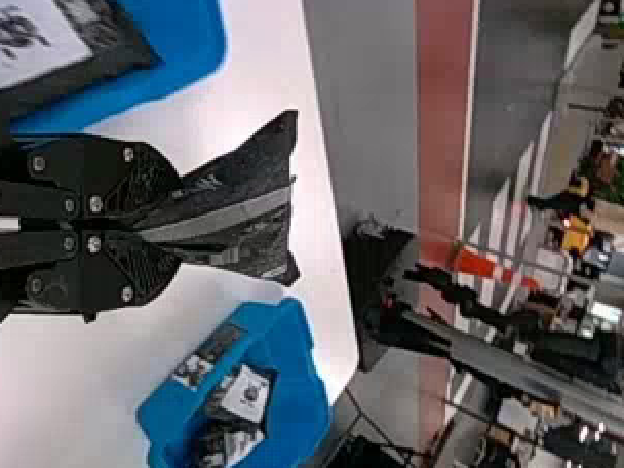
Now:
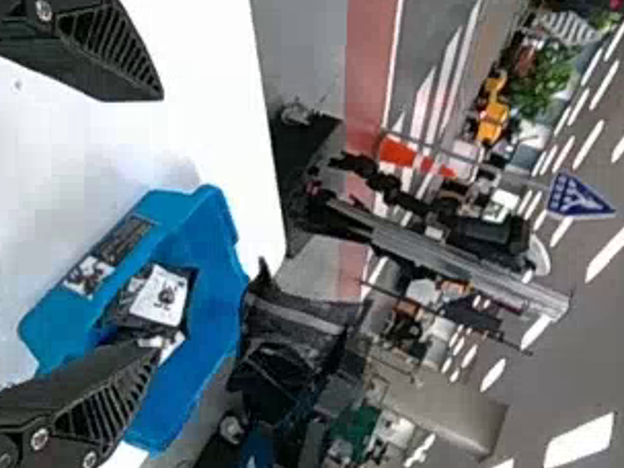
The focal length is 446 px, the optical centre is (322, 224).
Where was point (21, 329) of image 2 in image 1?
[138, 414]
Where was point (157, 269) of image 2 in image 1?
[244, 369]
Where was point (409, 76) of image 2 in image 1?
[483, 188]
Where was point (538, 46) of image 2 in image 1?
[621, 152]
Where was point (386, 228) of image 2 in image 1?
[466, 342]
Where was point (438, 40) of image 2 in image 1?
[510, 152]
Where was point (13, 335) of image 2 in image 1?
[132, 419]
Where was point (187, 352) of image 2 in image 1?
[264, 451]
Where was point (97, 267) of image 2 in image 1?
[199, 364]
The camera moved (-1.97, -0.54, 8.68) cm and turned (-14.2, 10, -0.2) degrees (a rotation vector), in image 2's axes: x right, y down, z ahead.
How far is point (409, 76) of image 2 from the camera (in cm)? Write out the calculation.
Same point in image 1: (483, 188)
Lens distortion: small
Corrected for the turn = (483, 188) rotated by (14.2, -10, 0.2) degrees = (405, 77)
Parallax in x = 405 - 409 = -4 px, too small to triangulate
Estimated depth ≈ 425.9 cm
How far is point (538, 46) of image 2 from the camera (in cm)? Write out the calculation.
Same point in image 1: (621, 152)
Lens distortion: small
Corrected for the turn = (621, 152) rotated by (14.2, -10, 0.2) degrees = (535, 45)
Parallax in x = 535 - 538 = -3 px, too small to triangulate
Estimated depth ≈ 1070.5 cm
